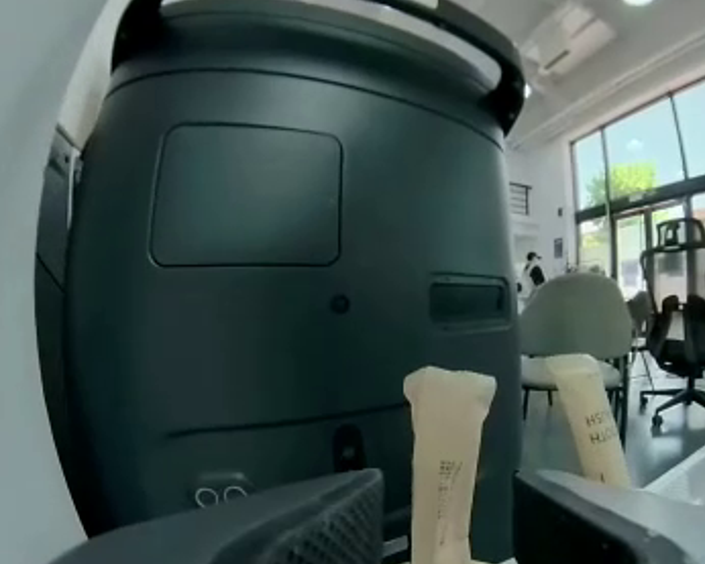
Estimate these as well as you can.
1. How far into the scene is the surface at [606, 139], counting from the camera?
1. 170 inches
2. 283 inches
1. 170 inches
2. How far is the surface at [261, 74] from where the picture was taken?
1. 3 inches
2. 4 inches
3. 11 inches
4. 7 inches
3. 11 inches
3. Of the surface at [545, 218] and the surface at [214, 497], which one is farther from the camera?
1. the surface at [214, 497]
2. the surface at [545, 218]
2. the surface at [545, 218]
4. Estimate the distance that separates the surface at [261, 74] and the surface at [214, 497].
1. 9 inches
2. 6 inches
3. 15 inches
3. 15 inches
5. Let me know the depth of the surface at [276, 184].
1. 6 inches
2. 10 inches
2. 10 inches
